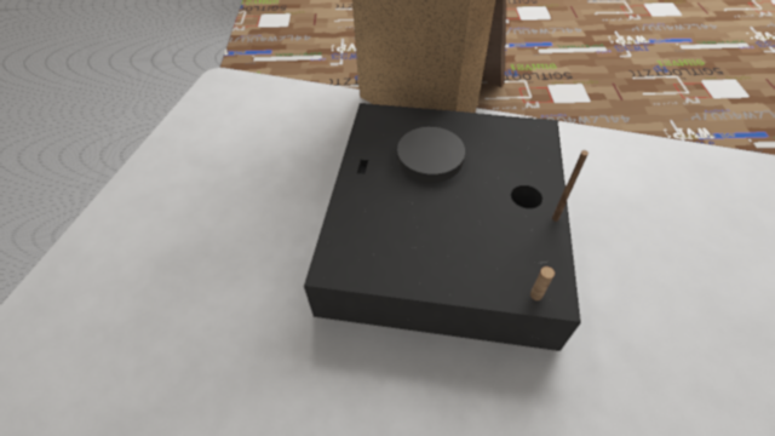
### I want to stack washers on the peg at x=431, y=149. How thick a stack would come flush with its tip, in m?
0.010

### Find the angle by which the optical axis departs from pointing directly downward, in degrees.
38

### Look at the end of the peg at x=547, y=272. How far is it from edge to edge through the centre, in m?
0.008

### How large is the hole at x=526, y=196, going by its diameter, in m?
0.023

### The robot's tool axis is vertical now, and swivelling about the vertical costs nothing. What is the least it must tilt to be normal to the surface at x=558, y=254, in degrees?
0

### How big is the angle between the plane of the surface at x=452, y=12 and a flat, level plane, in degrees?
90

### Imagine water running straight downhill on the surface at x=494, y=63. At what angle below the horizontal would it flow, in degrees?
71

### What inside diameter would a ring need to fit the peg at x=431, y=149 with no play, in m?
0.053

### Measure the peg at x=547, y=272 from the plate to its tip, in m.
0.027

